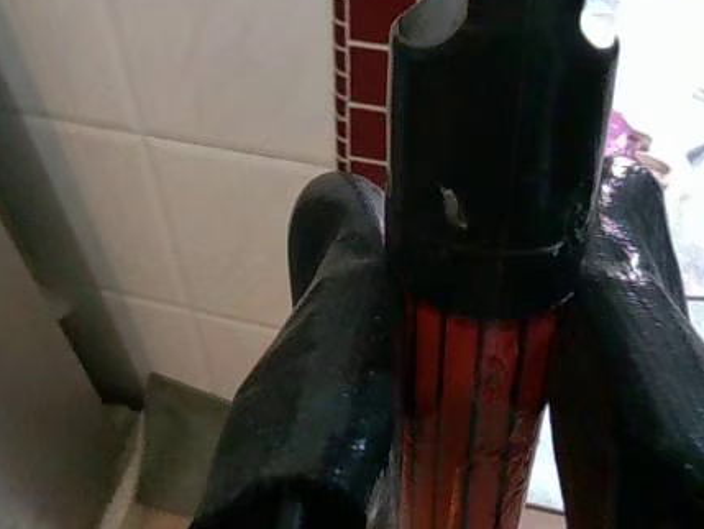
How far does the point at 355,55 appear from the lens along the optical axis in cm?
46.7

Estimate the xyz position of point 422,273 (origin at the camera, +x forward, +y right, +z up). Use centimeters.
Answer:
(7.4, 0.8, -0.1)

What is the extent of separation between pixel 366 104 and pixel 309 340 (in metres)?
0.44

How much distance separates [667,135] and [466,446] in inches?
58.50

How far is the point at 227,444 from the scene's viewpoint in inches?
2.51

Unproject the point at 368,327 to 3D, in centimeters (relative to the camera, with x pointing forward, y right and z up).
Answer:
(7.1, 0.2, -0.6)

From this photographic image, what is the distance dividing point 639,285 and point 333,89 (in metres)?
0.46

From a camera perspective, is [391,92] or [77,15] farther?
[77,15]

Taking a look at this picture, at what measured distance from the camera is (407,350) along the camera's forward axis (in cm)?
8.3

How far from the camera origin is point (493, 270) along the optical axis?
0.226 feet

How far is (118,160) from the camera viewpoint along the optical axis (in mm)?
639

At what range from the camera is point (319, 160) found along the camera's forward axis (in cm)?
56.0

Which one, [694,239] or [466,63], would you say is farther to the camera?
[694,239]

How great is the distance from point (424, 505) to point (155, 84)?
0.52m

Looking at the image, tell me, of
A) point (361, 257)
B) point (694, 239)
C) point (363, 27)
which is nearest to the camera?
point (361, 257)

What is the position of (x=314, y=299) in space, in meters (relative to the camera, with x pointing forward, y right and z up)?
(0.077, -0.004, -0.004)

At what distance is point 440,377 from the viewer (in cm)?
8.2

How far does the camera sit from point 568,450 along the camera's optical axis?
0.07m

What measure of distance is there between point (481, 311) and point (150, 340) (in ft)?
2.74

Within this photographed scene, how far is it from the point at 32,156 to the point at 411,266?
2.237 feet

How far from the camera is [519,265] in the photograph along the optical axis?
0.07m

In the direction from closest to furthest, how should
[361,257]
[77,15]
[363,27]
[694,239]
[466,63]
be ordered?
1. [466,63]
2. [361,257]
3. [363,27]
4. [77,15]
5. [694,239]

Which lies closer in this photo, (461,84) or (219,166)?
(461,84)
